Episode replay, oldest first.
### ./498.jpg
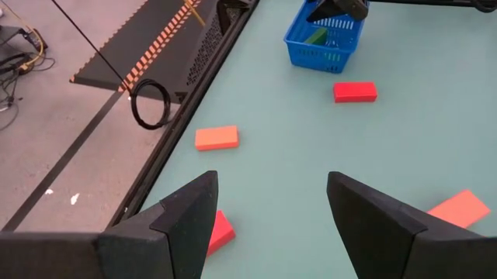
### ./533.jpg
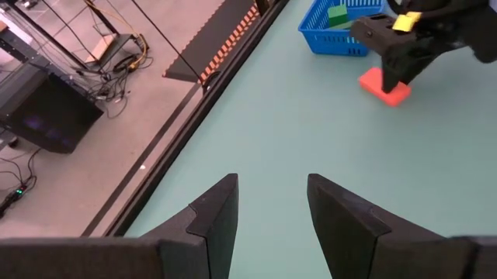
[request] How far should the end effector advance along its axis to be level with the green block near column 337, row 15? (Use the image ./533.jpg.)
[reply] Roughly 14.4 in.
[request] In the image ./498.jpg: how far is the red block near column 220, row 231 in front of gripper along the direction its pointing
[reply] Roughly 5.0 in.
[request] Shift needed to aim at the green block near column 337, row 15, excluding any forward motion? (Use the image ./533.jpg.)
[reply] Right 5.2 in, up 4.4 in.
